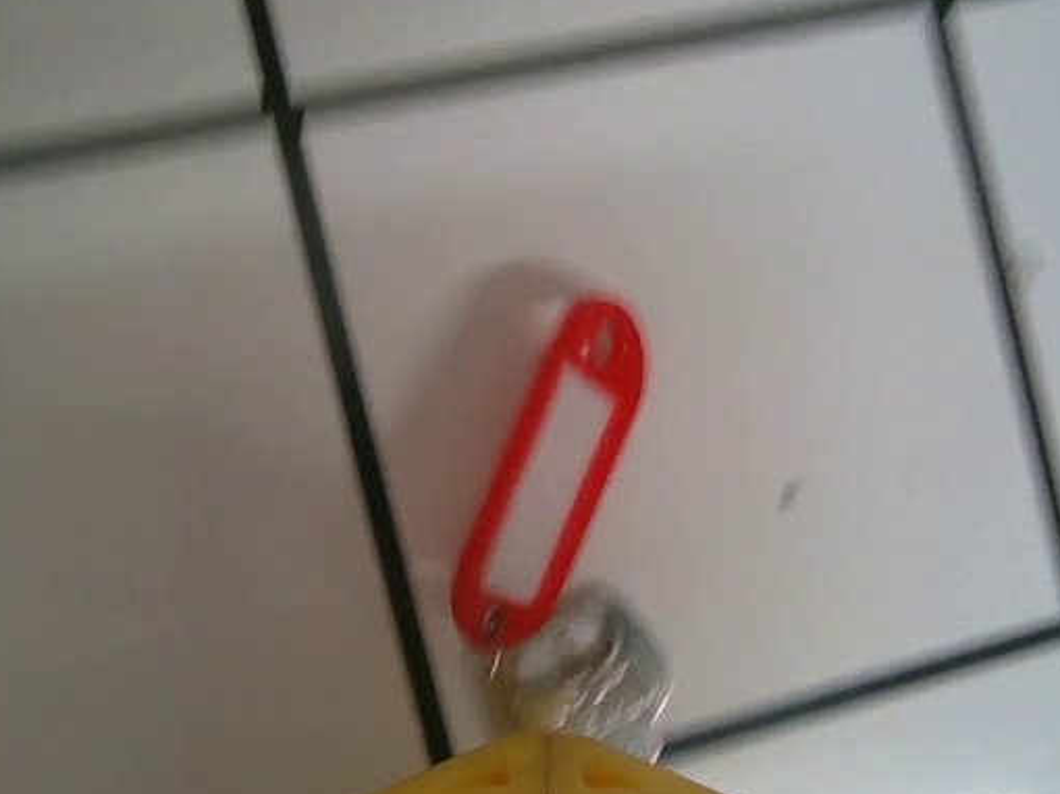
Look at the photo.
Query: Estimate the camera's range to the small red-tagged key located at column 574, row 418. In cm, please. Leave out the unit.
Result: 11.6
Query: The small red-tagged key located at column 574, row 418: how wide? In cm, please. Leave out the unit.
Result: 1.5
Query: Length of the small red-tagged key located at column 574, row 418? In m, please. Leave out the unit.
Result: 0.052
